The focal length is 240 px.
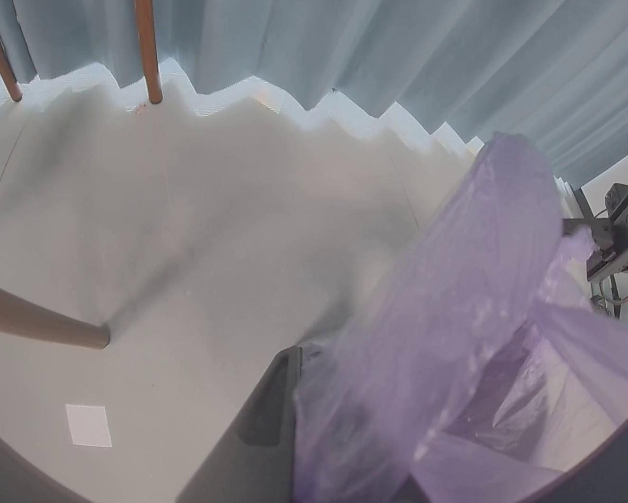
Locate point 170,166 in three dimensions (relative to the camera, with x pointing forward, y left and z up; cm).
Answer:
(33.3, 22.7, 13.2)

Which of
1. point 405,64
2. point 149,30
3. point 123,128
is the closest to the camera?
point 149,30

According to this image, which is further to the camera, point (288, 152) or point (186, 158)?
point (288, 152)

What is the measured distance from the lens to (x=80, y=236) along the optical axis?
0.251 m

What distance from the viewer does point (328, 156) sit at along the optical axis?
462mm

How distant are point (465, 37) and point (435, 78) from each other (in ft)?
0.415

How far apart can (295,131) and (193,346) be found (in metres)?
0.417

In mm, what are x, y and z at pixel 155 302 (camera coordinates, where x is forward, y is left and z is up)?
(275, 201, -70)

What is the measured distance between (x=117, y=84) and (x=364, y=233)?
57.5 cm

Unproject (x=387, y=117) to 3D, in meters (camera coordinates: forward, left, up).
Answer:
(0.591, -0.206, 0.356)

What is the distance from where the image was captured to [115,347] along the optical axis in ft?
0.784

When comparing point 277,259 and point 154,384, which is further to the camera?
point 277,259

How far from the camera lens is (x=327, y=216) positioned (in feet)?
1.366

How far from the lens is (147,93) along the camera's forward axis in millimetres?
347

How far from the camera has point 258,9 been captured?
27.2cm

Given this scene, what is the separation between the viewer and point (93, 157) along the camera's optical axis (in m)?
0.282

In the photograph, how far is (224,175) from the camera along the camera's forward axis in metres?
0.365

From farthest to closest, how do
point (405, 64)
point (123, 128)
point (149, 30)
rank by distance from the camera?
point (405, 64)
point (123, 128)
point (149, 30)

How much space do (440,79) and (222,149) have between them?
539 mm

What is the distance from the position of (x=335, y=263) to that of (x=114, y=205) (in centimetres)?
34.9

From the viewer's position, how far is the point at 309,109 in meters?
0.451

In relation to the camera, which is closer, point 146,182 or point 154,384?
point 154,384

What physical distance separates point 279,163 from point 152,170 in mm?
216
